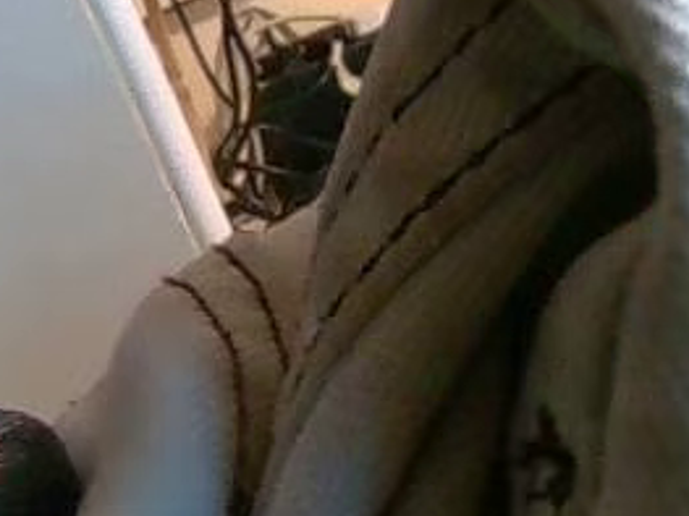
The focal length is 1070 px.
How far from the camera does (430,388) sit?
2.50 inches

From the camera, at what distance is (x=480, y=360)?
6.4 cm

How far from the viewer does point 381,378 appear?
64 mm

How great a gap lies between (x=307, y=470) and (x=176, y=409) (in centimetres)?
1.7

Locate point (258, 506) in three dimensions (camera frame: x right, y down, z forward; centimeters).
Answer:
(-0.6, 1.7, 7.1)

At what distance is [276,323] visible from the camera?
86mm

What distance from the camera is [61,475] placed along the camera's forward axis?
7.9 centimetres

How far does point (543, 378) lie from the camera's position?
2.37 inches

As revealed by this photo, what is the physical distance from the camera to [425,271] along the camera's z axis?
0.06 meters

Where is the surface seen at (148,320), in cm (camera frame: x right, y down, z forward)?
(-1.7, 0.6, 9.2)

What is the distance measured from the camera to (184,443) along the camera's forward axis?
7.5 cm

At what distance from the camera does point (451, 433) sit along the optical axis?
0.211 ft

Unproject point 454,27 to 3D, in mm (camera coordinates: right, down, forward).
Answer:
(6, -13, 65)
